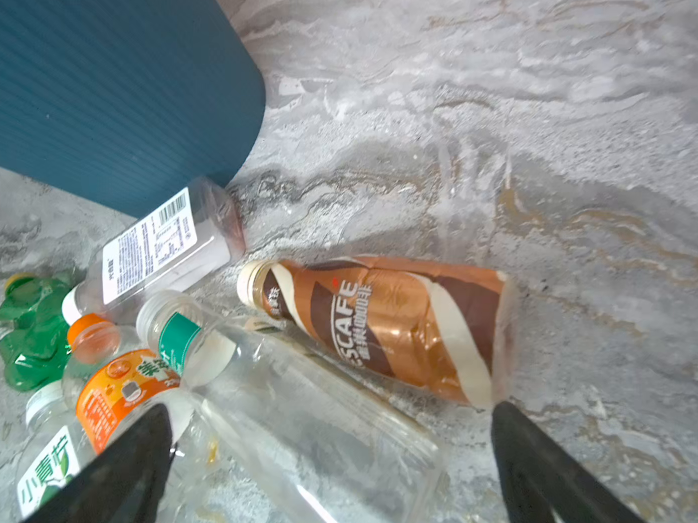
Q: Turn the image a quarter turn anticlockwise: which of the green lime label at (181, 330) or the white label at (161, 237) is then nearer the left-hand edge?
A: the white label
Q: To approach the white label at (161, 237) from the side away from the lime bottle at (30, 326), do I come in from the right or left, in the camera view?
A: right
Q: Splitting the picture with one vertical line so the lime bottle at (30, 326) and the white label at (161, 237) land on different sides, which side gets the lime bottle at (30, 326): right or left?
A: left
